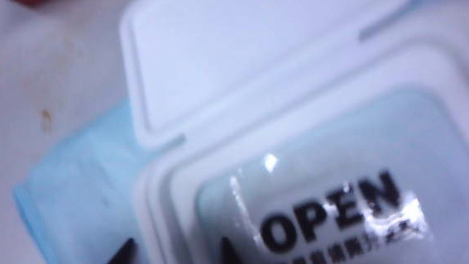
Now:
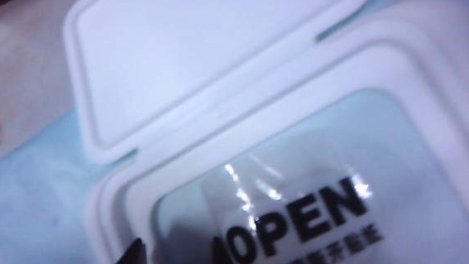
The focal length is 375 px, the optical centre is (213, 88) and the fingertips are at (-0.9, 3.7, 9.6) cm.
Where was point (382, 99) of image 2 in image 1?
[422, 98]
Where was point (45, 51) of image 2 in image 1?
[94, 46]
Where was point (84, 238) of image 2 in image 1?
[133, 217]
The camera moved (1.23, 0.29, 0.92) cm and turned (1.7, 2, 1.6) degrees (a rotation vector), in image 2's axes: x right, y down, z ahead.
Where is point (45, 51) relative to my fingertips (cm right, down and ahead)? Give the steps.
Same point in image 1: (94, 46)
Lens distortion: small
Corrected for the turn = (94, 46) rotated by (-1.7, -2, -1.6) degrees = (79, 60)
Shift in x = 79 - 45 = 34 px
Pixels from centre = 79 - 213 = -134 px
Depth = (focal length * move right - pixels from centre * move ahead) / shift = (375 * 1.23 - (-134) * 0.92) / 34 = (461.25 - (-123.28)) / 34 = 584.53 / 34 = 17.2 cm
Right of the camera = (x - centre x) * depth / focal length = (45 - 213) * 17.2 / 375 = -7.7 cm
Down from the camera = (y - centre y) * depth / focal length = (51 - 88) * 17.2 / 375 = -1.7 cm
From the fingertips = (right, down, depth) - fingertips = (-7.7, -1.7, 17.2) - (-0.9, 3.7, 9.6) = (-6.8, -5.4, 7.6) cm
Is that point where the fingertips would close? no
